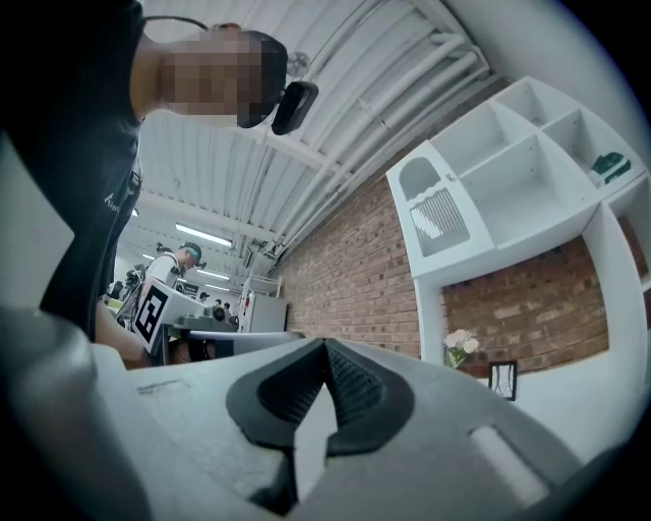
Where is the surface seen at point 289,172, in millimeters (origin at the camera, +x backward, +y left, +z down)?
(-1907, 475, -1229)

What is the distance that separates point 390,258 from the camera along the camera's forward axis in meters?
1.06

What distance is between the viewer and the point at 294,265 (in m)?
2.77

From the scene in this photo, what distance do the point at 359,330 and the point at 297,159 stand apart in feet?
6.09

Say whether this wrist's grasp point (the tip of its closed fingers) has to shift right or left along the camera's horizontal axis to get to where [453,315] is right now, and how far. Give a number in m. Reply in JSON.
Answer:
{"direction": "right", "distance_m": 0.646}

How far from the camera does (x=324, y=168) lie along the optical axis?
4.756ft

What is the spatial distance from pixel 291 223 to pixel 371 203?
4.597 ft

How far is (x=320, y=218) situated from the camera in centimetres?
224.6

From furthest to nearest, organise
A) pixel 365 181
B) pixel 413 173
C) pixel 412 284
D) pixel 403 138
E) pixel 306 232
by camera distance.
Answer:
pixel 306 232 > pixel 365 181 > pixel 403 138 > pixel 412 284 > pixel 413 173

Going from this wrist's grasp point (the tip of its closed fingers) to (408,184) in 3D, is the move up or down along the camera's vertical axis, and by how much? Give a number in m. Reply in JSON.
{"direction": "up", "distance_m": 0.443}

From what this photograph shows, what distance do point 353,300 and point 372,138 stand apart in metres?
1.44

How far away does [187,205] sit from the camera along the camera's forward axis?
230.1cm

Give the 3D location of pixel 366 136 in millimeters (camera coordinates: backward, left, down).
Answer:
(-1227, -414, -1221)

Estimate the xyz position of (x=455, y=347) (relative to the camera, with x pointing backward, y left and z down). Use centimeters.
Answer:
(-45.0, -51.6, 33.6)

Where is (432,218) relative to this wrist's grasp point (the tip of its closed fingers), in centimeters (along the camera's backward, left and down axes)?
(-42.7, -44.5, -23.0)

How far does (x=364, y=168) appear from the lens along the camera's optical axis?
1415mm

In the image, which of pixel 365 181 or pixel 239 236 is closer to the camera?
pixel 365 181

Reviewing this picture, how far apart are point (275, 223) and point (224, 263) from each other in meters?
3.19

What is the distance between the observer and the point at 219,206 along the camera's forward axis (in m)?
2.47

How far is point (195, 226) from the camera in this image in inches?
116.52

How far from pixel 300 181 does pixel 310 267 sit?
1.24 m

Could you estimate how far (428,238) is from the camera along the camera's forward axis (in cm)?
53.1

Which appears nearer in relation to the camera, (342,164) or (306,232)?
(342,164)

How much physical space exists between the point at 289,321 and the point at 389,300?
5.903ft

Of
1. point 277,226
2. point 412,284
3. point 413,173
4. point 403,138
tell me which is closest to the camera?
point 413,173

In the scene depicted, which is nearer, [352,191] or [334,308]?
[334,308]

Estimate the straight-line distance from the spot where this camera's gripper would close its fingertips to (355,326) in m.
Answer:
1.18
